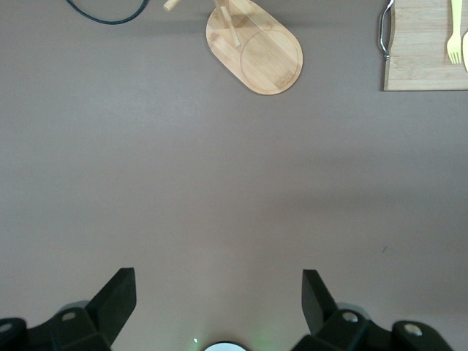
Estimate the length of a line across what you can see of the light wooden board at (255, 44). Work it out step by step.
Actual size ≈ 13.5 cm
Endpoints: (231, 72), (276, 20)
Size in pixels = √((276 - 231)² + (72 - 20)²) = 69 px
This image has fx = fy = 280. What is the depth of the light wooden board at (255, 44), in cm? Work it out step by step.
Distance = focal length × actual size / size in pixels = 280 × 13.5 / 69 = 54.8 cm
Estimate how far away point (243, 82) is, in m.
0.596
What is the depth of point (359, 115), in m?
0.609
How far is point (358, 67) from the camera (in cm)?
59.1
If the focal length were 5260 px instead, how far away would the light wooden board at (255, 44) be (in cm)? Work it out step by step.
Distance = focal length × actual size / size in pixels = 5260 × 13.5 / 69 = 1029.1 cm
